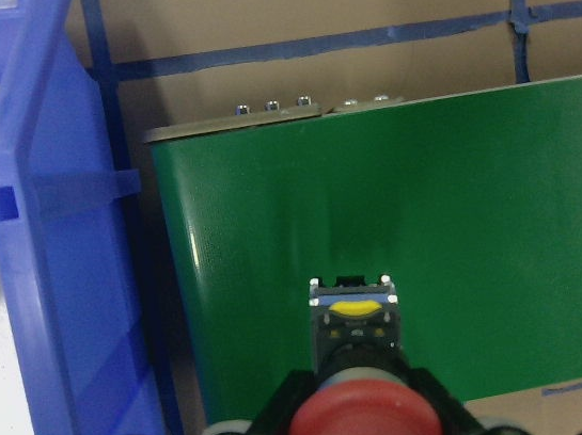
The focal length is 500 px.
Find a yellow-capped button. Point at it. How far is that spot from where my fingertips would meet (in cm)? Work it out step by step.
Where the fingertips would meet: pixel (356, 396), depth: about 16.0 cm
Yellow-capped button: pixel (349, 308), depth: about 16.1 cm
Forward = object depth - fingertip depth = 16.1 - 16.0 = 0.1 cm
Right of the fingertips: about -0.2 cm
Down from the fingertips: about -2.8 cm
Distance = sqrt(forward^2 + right^2 + down^2) = sqrt(0.1^2 + (-0.2)^2 + (-2.8)^2) = 2.8 cm
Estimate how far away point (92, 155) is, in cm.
24.2
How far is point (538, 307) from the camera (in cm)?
24.4
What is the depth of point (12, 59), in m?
0.18
